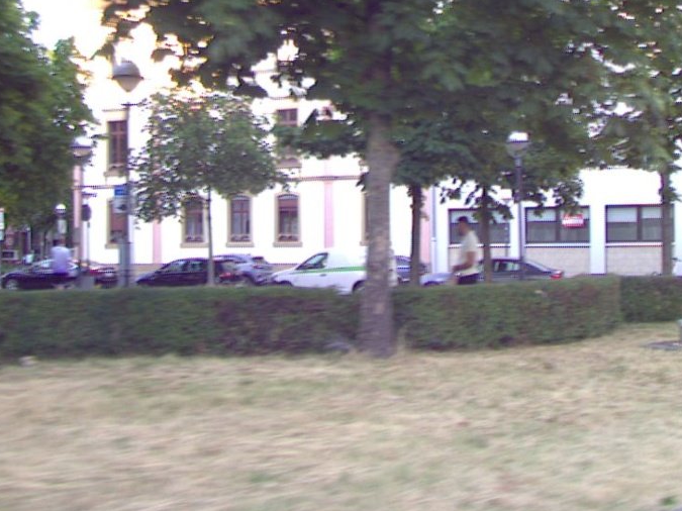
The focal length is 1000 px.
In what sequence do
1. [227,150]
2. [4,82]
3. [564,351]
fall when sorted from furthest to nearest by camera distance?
1. [227,150]
2. [4,82]
3. [564,351]

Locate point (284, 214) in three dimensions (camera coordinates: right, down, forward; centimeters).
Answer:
(-262, -181, 4549)

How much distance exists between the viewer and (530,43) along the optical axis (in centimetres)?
1073

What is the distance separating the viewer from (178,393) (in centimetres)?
831

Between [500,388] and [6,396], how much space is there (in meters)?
4.06

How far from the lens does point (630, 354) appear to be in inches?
424

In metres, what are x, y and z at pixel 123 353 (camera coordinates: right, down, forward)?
(-2.58, 1.12, 11.82)

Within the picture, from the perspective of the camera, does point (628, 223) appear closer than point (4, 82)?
No

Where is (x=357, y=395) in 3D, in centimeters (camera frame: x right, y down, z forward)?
(12, 108, 813)

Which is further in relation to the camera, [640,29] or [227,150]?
[227,150]

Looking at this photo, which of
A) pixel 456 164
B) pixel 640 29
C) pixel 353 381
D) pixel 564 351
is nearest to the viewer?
pixel 353 381

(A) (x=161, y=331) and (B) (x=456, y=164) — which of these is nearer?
(A) (x=161, y=331)

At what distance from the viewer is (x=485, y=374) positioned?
936cm

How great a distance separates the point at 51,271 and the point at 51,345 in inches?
585

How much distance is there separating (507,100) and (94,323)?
5.38 metres

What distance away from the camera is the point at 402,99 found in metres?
11.4

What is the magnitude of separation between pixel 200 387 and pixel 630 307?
10890 millimetres

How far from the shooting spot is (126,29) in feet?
32.2

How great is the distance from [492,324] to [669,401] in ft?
15.1

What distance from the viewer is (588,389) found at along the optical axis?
851 cm

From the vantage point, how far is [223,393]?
8.09 meters

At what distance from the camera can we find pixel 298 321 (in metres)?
11.9

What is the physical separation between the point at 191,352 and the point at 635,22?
6.08m
